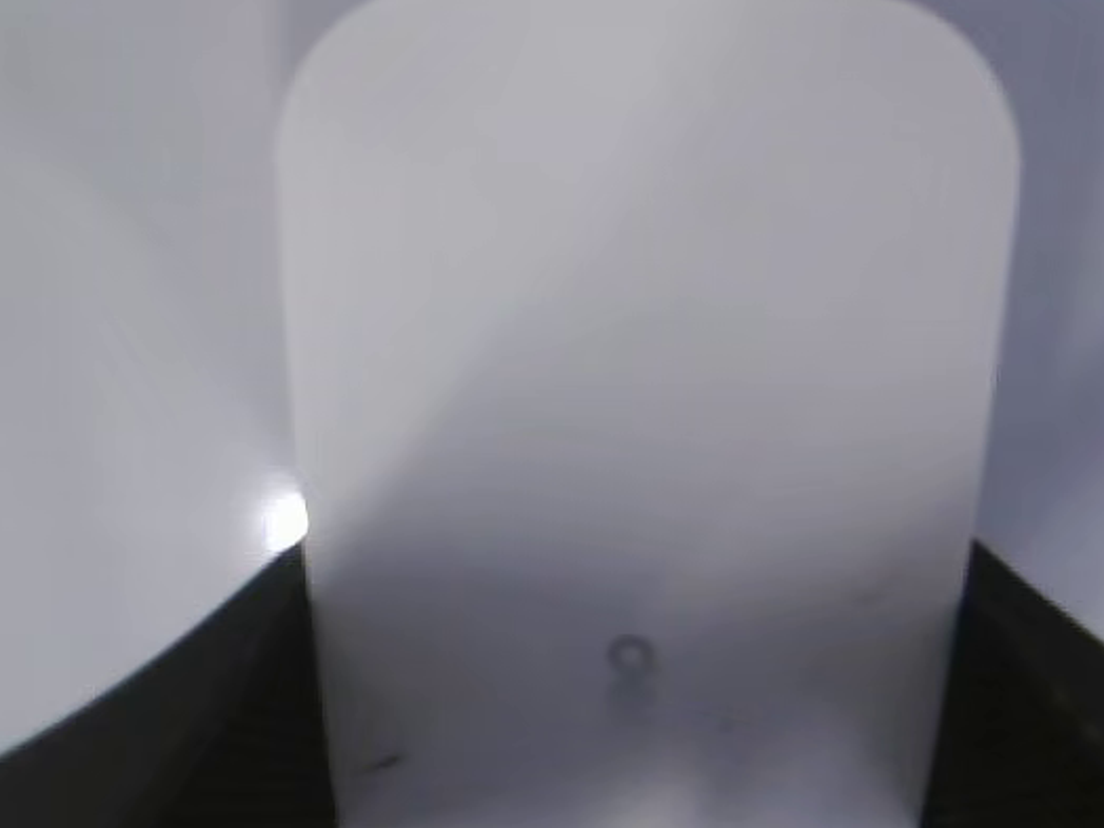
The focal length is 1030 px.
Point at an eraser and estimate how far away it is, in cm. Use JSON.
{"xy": [643, 378], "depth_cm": 9.0}
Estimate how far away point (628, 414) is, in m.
0.091
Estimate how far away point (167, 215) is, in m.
0.128
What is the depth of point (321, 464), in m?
0.093
